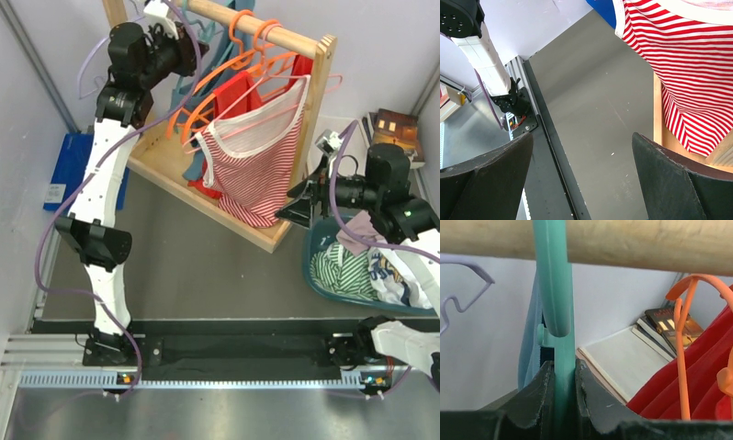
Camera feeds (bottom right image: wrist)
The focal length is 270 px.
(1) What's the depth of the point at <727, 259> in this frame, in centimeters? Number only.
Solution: 7.7
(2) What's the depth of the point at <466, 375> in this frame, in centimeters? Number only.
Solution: 48.7
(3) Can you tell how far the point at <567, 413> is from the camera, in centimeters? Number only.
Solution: 11.1
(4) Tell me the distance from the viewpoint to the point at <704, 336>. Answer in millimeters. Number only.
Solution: 312
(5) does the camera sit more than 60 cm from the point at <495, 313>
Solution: No
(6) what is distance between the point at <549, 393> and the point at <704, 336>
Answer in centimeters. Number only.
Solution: 25.9
